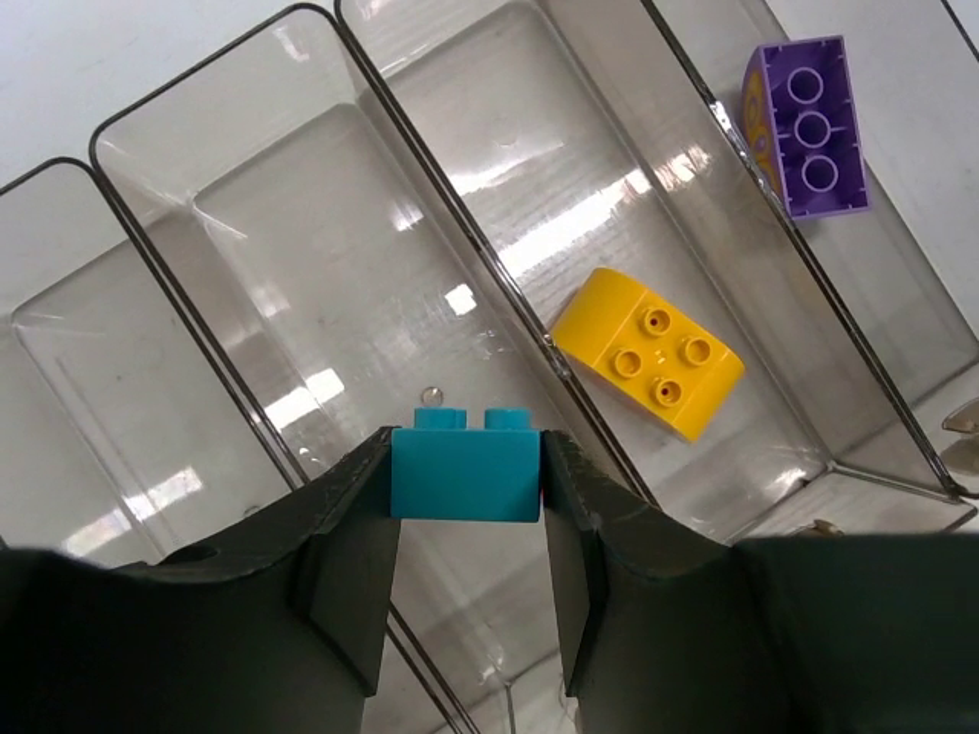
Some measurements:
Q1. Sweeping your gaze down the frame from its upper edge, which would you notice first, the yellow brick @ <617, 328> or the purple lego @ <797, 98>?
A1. The purple lego.

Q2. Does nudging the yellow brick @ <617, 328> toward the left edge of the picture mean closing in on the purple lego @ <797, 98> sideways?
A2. No.

